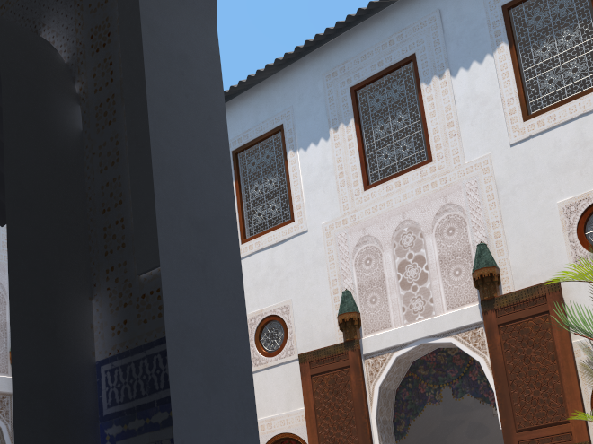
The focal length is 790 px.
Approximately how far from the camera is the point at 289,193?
7.32 meters

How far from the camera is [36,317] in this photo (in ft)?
3.72

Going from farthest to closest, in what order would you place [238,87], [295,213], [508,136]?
[238,87], [295,213], [508,136]

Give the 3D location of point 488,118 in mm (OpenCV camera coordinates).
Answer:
(1439, -751, 6266)

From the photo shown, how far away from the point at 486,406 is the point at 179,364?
25.0 ft

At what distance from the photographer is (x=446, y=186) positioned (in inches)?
249

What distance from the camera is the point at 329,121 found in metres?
7.23

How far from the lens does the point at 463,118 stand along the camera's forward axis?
6.40 metres

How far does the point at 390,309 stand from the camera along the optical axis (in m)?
6.32

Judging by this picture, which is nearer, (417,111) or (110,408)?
(110,408)

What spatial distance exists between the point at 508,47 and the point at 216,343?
5800 millimetres

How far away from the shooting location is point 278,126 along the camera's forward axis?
762cm

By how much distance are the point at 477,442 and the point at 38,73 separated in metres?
7.44

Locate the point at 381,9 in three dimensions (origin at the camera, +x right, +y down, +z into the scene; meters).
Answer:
(0.75, -1.84, 7.56)

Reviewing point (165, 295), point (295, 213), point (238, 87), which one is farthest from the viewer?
point (238, 87)

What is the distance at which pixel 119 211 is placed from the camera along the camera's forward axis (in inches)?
48.7

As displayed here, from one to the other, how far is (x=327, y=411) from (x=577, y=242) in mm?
2296

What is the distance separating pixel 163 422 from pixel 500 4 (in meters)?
5.97

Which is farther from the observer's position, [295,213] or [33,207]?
[295,213]

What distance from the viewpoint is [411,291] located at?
6.25m

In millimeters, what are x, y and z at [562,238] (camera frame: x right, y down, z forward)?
(1844, 122, 5639)

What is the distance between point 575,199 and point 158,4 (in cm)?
502

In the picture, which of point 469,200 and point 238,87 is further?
point 238,87
